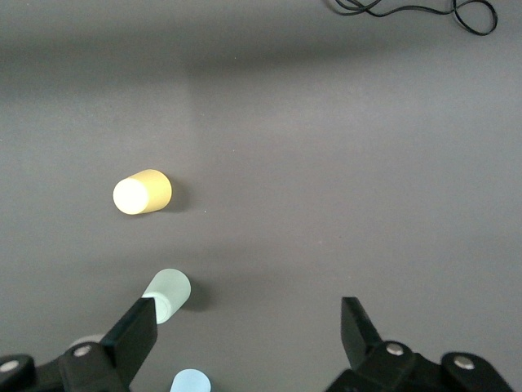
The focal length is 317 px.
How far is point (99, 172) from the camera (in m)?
0.571
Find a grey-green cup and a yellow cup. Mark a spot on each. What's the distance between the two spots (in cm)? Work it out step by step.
Grey-green cup: at (167, 294), depth ≈ 52.5 cm
Yellow cup: at (143, 191), depth ≈ 48.9 cm
Difference in the image plane ≈ 17.3 cm
Depth difference = 52.5 − 48.9 = 3.6 cm
Total distance = √(difference in the image plane² + depth difference²) = √(17.3² + 3.6²) = 17.7 cm
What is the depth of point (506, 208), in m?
0.557
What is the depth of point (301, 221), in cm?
57.2
